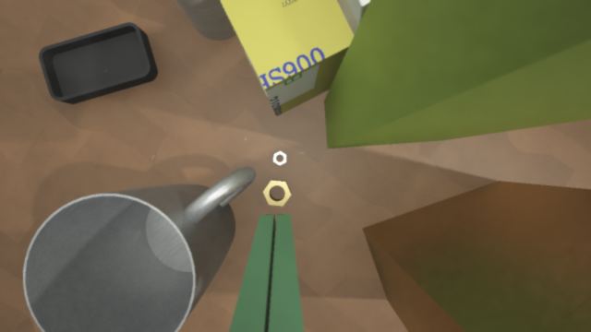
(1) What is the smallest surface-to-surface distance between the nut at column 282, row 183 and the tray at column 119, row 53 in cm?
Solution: 13
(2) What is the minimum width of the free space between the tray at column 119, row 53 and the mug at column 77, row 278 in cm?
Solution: 9
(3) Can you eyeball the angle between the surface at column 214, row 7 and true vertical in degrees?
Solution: 0
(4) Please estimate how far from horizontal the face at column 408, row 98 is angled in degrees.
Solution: 90
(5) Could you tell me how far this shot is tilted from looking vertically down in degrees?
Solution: 1
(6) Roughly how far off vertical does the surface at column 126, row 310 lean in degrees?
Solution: 1
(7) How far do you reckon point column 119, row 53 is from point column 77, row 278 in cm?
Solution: 17
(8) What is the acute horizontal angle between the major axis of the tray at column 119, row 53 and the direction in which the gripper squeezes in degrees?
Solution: 14
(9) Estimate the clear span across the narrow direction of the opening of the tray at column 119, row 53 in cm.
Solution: 4
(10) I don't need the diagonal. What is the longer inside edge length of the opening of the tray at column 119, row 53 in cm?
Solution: 8
